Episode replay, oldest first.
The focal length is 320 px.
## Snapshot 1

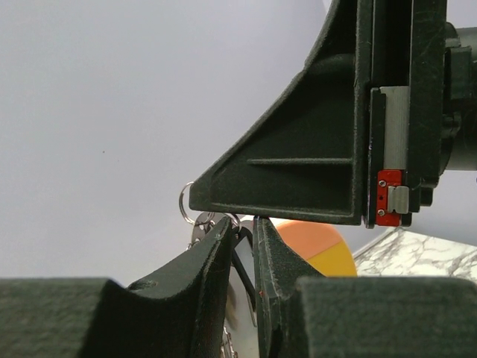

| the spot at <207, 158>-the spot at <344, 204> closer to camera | The spot at <344, 204>. |
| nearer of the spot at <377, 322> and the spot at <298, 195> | The spot at <377, 322>. |
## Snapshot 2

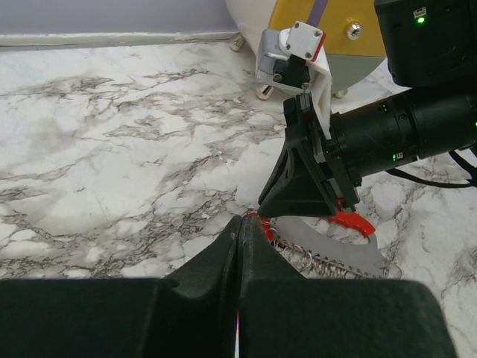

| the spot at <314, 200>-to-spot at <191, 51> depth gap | 23.0 centimeters. |
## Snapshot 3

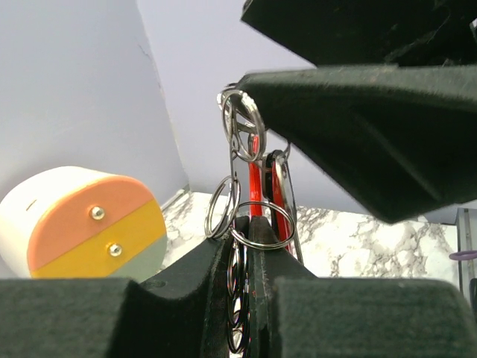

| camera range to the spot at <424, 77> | 8.5 centimeters. |
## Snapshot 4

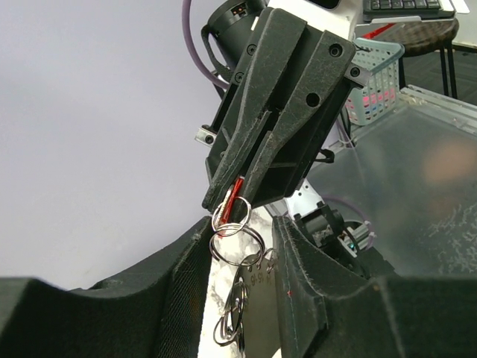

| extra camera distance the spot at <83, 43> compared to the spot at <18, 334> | 59.0 centimeters. |
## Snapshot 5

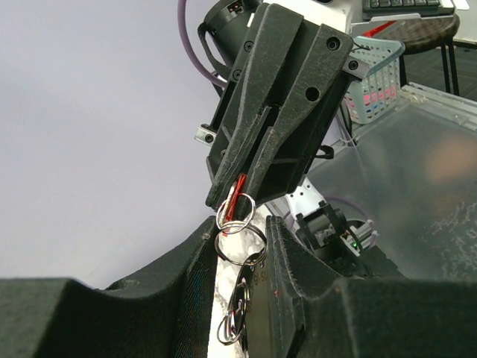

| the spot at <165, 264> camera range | 9.0 centimeters. |
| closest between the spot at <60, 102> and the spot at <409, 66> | The spot at <60, 102>. |
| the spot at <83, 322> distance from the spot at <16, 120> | 73.7 centimeters. |
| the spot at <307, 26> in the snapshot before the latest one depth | 18.3 centimeters. |
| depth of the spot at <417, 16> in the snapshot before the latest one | 53.1 centimeters. |
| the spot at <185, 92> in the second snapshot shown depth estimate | 46.2 centimeters. |
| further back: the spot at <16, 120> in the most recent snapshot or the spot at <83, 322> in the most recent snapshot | The spot at <16, 120> in the most recent snapshot. |
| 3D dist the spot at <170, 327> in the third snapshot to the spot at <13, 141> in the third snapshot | 68.4 centimeters. |
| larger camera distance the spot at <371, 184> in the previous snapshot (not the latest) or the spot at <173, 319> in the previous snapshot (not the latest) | The spot at <371, 184> in the previous snapshot (not the latest). |
